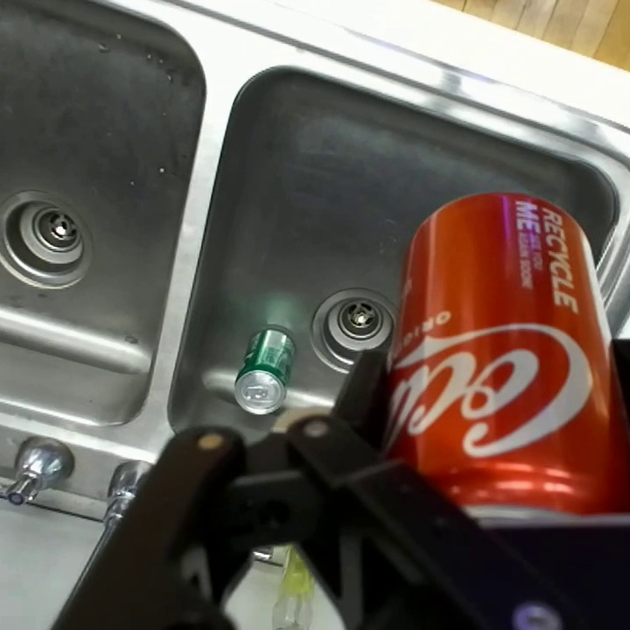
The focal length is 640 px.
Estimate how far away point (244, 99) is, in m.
0.551
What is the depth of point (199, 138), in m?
0.556
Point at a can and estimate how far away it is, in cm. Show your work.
Position in the image: (489, 350)
Edge pixels: (390, 353), (611, 353)
Size in pixels = 611 - 390 = 221 px
Real size ≈ 5.1 cm
Depth = focal length · real size / size in pixels = 640 · 5.1 / 221 = 14.8 cm
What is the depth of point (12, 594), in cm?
63.8
